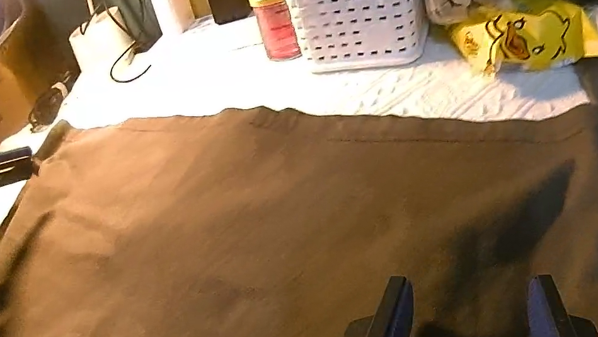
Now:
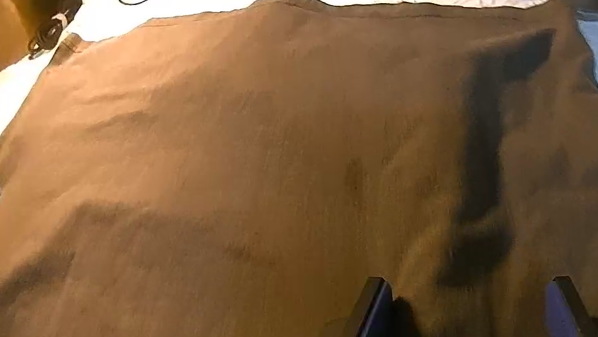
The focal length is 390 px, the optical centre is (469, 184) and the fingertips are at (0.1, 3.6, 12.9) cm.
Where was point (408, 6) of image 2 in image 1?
[394, 122]
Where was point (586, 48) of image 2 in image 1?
out of view
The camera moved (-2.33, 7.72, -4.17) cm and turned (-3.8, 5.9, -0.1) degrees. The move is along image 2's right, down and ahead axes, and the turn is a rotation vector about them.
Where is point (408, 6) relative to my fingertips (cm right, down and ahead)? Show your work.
Same point in image 1: (394, 122)
Lens distortion: too large to triangulate
Depth by eye ≈ 25.4 cm
Right of the camera ≈ -4.3 cm
Down from the camera ≈ -12.6 cm
From the fingertips = (right, down, depth) - fingertips = (-4.3, -12.6, 25.4) - (0.1, 3.6, 12.9) = (-4.4, -16.2, 12.5) cm
Between the fingers? no
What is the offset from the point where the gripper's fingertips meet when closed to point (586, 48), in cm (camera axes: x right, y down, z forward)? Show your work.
Same point in image 1: out of view, so can't triangulate
Depth by eye ≈ 22.4 cm
Right of the camera ≈ 7.3 cm
Down from the camera ≈ -8.4 cm
From the fingertips = (right, down, depth) - fingertips = (7.3, -8.4, 22.4) - (0.1, 3.6, 12.9) = (7.2, -12.0, 9.5) cm
Between the fingers? no
